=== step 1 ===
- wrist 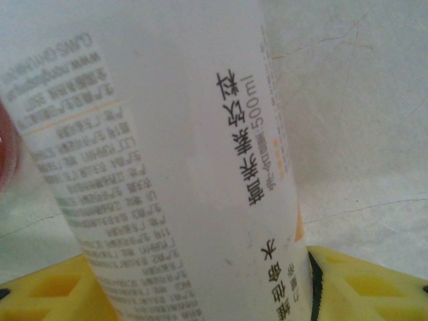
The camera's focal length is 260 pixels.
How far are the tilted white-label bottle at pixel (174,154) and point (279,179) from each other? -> 27 millimeters
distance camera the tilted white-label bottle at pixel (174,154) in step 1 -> 50 millimeters
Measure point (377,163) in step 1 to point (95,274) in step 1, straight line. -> 110 millimeters
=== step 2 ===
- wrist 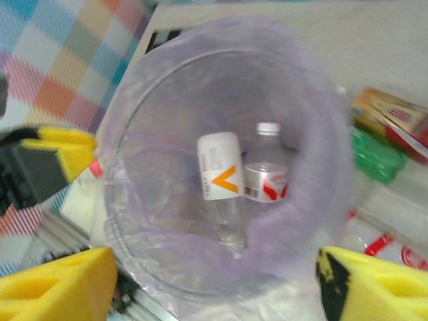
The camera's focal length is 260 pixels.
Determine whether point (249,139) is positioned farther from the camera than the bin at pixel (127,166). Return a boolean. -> true
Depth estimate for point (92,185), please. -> 713 millimeters
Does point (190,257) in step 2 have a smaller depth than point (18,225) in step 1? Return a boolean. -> false
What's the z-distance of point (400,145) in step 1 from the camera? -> 104 millimeters
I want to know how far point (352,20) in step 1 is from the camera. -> 91 millimeters
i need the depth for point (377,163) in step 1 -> 108 millimeters
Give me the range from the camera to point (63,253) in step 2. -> 687 millimeters
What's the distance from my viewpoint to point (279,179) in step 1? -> 62 millimeters
